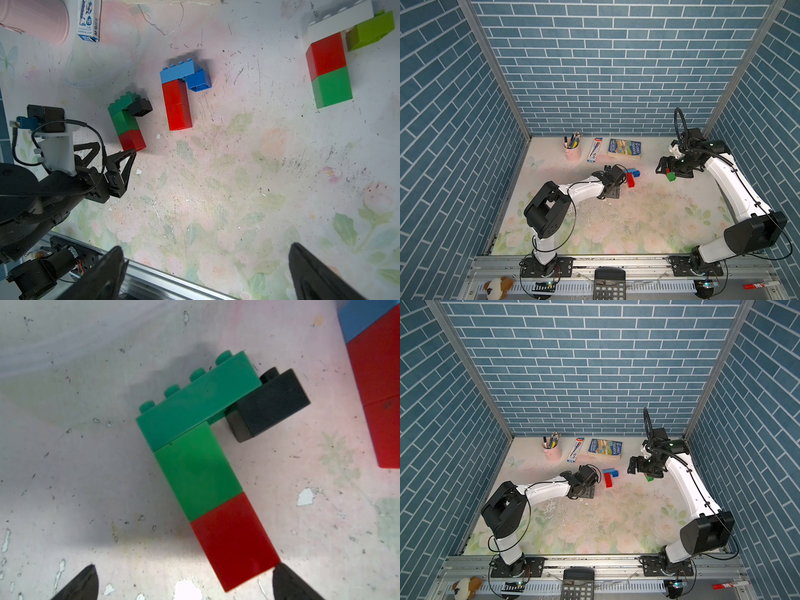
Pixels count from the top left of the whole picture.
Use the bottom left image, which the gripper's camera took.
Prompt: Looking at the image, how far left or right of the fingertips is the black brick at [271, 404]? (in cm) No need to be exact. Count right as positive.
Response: +4

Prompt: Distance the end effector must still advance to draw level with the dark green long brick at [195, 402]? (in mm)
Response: 33

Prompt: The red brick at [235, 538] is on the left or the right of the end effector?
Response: right

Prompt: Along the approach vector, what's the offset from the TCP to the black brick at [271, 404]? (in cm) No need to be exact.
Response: 3

